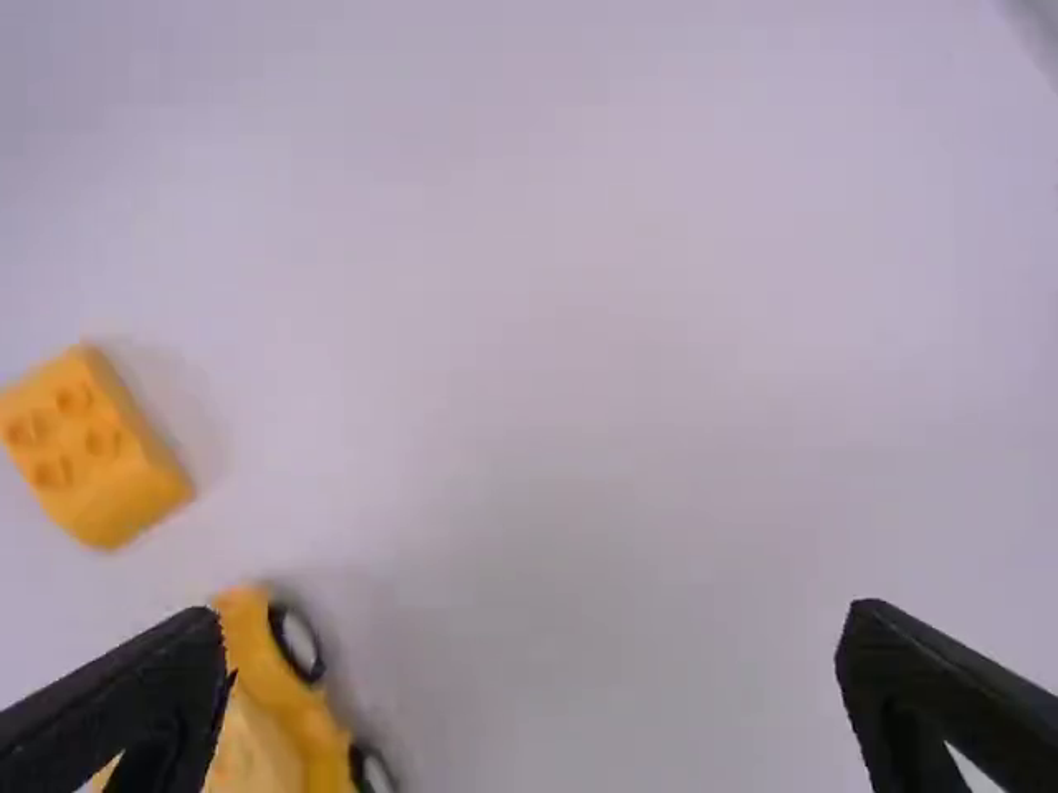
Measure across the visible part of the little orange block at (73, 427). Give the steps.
Actual span ≈ 5.9 cm
Opposite edges: (34, 368), (142, 530)
Apparent span = √((142 − 34)² + (530 − 368)²) = 195 px
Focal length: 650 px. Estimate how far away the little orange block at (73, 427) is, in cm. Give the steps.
Distance = focal length × actual span ÷ apparent span = 650 × 5.9 ÷ 195 = 19.7 cm
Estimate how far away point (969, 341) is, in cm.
24.0
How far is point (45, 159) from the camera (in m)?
0.224
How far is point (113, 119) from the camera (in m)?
0.228
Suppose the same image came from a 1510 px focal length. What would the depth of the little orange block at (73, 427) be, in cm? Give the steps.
Distance = focal length × actual span ÷ apparent span = 1510 × 5.9 ÷ 195 = 45.7 cm
